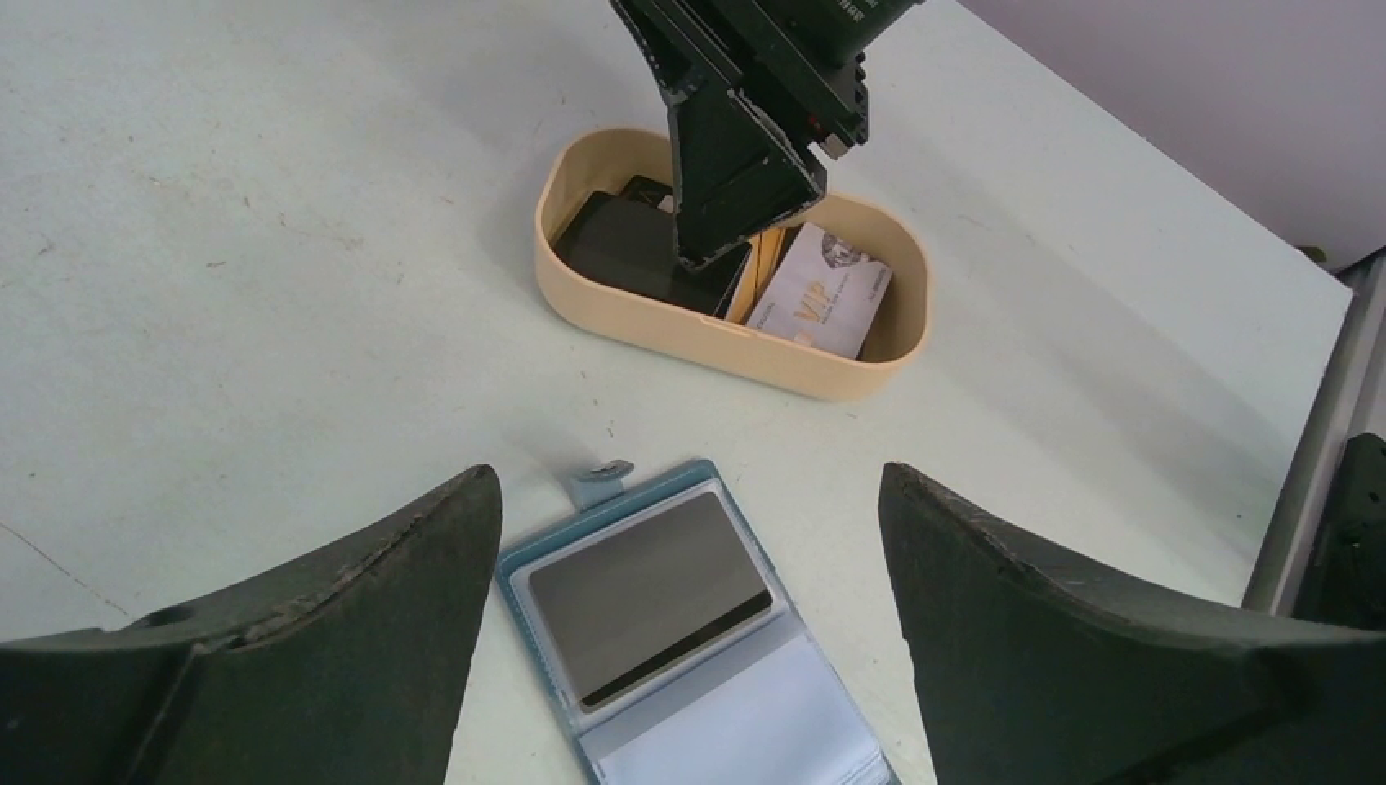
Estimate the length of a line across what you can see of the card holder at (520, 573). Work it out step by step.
True size ≈ 10.0 cm
Opposite edges: (570, 738), (798, 613)
Apparent size = √((798 - 570)² + (738 - 613)²) = 260 px
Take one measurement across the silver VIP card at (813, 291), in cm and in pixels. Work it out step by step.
True size ≈ 5.4 cm
Opposite edges: (775, 272), (871, 320)
Apparent size = √((871 - 775)² + (320 - 272)²) = 107 px
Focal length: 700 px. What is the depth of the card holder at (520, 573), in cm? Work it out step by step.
Depth = focal length · true size / apparent size = 700 · 10.0 / 260 = 26.9 cm
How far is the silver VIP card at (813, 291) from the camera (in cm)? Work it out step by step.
Depth = focal length · true size / apparent size = 700 · 5.4 / 107 = 35.3 cm
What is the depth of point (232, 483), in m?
0.27
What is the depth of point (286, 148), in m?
0.35
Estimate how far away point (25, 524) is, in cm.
24.8
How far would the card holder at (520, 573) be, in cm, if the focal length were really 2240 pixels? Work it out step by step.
Depth = focal length · true size / apparent size = 2240 · 10.0 / 260 = 86.2 cm
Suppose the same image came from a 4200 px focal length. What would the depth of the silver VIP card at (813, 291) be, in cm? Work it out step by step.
Depth = focal length · true size / apparent size = 4200 · 5.4 / 107 = 212.0 cm
